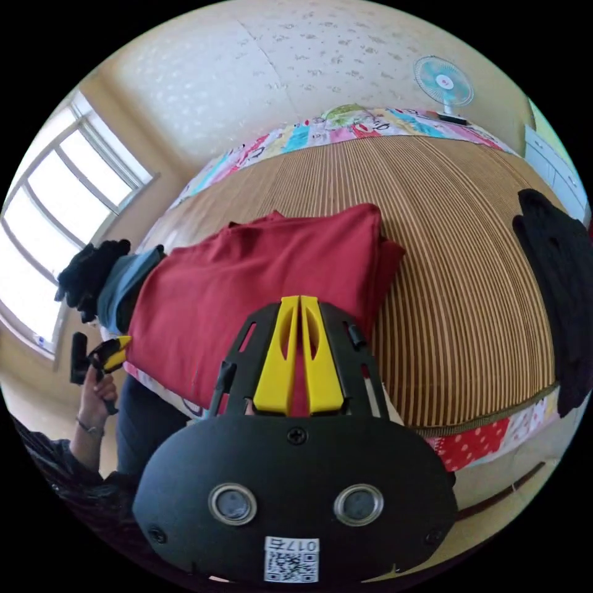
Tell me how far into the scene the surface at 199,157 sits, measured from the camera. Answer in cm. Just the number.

105.9

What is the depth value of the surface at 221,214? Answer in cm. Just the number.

42.8

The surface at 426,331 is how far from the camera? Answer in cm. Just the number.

13.9

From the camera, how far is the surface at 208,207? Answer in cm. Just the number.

50.6

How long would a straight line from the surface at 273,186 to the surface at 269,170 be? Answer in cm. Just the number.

14.7

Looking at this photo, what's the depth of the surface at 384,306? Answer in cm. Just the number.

16.7

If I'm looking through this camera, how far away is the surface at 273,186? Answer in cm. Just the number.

39.5

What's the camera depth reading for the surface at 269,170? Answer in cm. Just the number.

46.8

